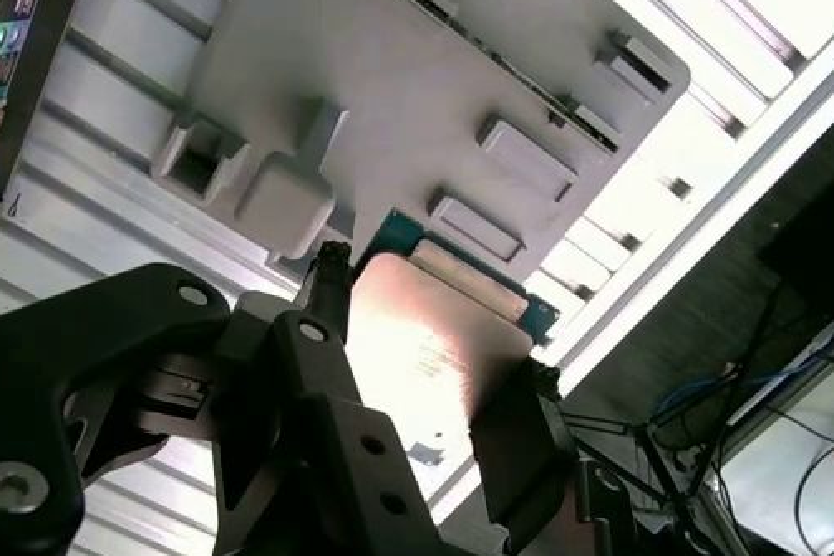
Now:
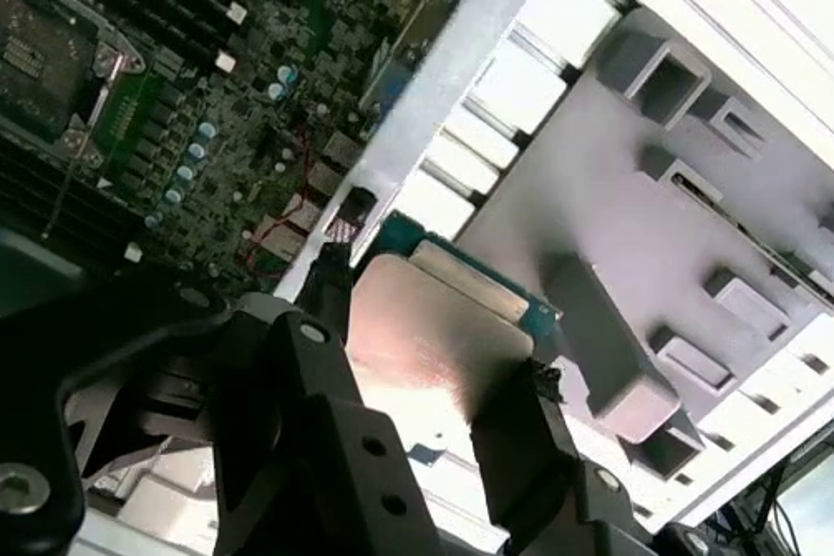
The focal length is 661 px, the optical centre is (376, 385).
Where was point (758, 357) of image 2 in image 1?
[557, 229]
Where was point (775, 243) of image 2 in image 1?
[546, 82]
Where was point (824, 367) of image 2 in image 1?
[637, 243]
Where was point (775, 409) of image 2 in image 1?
[590, 295]
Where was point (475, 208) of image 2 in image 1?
[204, 44]
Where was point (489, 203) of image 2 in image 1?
[215, 35]
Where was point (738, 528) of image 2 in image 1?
[672, 493]
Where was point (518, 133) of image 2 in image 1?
out of view
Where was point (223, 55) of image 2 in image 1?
out of view
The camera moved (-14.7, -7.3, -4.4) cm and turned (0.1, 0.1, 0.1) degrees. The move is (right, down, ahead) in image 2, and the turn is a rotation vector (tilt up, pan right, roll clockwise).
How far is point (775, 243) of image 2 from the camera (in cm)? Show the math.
Same point in image 1: (546, 82)
Lens distortion: small
Corrected for the turn = (546, 82) rotated by (-0.1, -0.1, -0.1) degrees = (544, 83)
Parallax in x = 544 - 775 = -231 px
Pixels from centre = 544 - 376 = 168 px
Depth = (focal length * move right - pixels from centre * move ahead) / parallax = (661 * (-14.7) - 168 * (-4.4)) / (-231) = (-9716.7 - (-739.2)) / (-231) = -8977.5 / (-231) = 38.9 cm
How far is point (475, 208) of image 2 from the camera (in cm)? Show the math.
Same point in image 1: (204, 44)
Lens distortion: small
Corrected for the turn = (204, 44) rotated by (-0.1, -0.1, -0.1) degrees = (202, 46)
Parallax in x = 202 - 475 = -273 px
Pixels from centre = 202 - 376 = -174 px
Depth = (focal length * move right - pixels from centre * move ahead) / parallax = (661 * (-14.7) - (-174) * (-4.4)) / (-273) = (-9716.7 - 765.6) / (-273) = -10482.3 / (-273) = 38.4 cm
